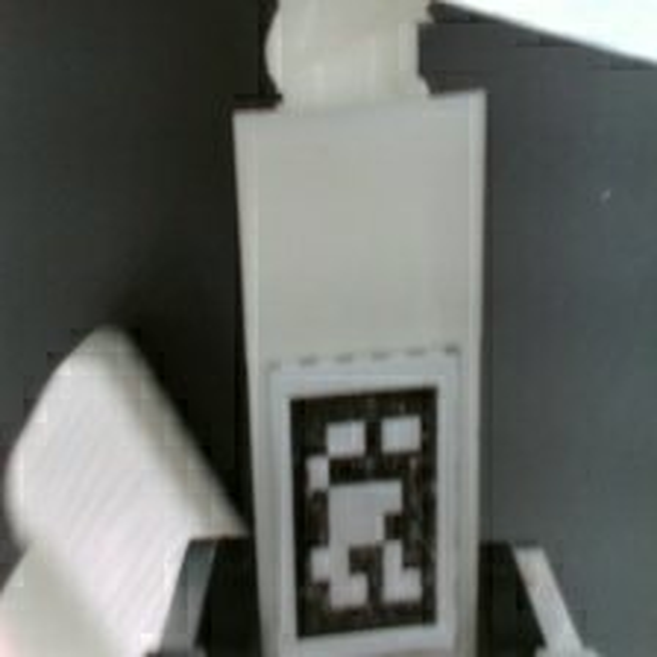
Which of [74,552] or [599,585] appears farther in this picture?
[599,585]

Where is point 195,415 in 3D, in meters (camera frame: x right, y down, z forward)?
(-0.043, 0.016, 0.145)

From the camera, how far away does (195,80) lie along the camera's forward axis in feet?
0.43

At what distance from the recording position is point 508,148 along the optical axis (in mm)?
129

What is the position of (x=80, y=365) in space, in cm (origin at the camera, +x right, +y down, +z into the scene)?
(-6.5, 0.6, 12.1)

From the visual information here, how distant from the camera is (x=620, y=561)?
0.482 feet

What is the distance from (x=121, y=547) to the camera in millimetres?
127

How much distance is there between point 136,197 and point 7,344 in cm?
5.0

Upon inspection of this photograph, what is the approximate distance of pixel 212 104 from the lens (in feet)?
0.43

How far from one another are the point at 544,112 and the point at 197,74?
0.10 m

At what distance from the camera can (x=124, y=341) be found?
13.1 centimetres

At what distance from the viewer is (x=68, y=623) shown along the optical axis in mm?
132

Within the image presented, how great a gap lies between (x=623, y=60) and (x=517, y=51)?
2.8 cm

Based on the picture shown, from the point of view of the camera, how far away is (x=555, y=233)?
5.23 inches

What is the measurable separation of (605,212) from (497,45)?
41 millimetres

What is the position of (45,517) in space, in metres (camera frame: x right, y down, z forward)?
(-0.079, 0.030, 0.127)

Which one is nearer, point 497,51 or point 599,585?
point 497,51

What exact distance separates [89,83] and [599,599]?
0.18 metres

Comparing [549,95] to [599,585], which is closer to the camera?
[549,95]

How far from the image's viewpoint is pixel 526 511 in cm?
14.6

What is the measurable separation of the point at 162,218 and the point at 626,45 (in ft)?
0.43
